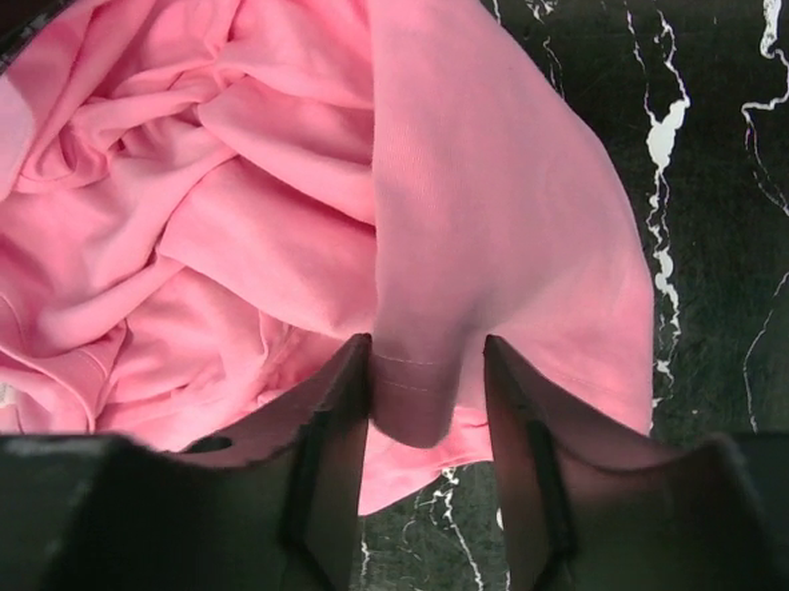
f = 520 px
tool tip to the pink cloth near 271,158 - 11.0 centimeters.
